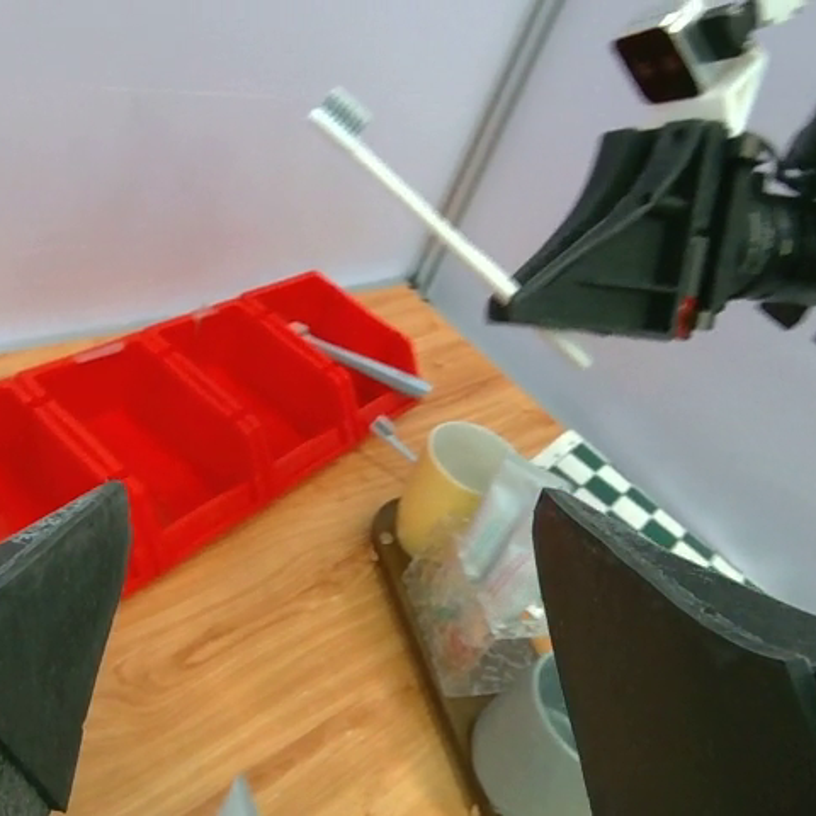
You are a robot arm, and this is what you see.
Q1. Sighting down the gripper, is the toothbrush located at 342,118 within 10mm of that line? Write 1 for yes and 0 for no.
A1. 0

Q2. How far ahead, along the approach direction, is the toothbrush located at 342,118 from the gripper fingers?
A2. Approx. 205mm.

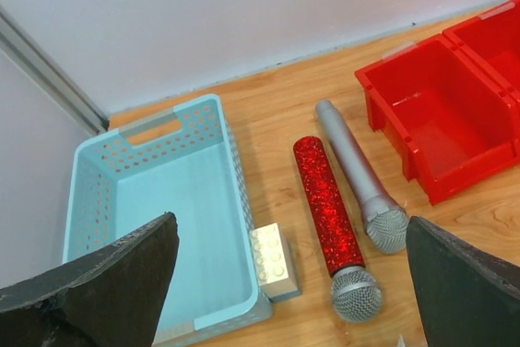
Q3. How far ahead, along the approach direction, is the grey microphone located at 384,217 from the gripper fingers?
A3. Approx. 147mm.

